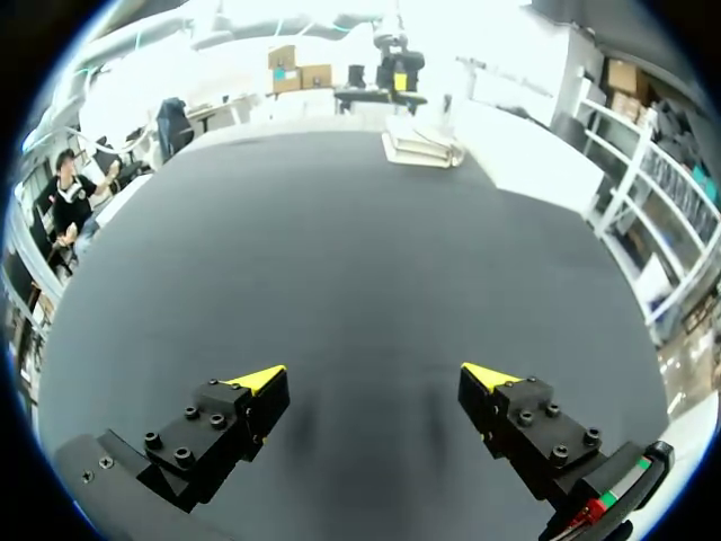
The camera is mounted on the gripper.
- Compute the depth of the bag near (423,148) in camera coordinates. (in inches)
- Estimated at 17.3 inches.
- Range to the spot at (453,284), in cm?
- Maybe 26.2 centimetres.
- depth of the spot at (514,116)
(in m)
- Its depth is about 0.564 metres.
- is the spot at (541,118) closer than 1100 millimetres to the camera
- No
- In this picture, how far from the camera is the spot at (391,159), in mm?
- It's roughly 460 millimetres from the lens.
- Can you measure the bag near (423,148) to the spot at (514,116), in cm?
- My estimate is 48.5 centimetres.
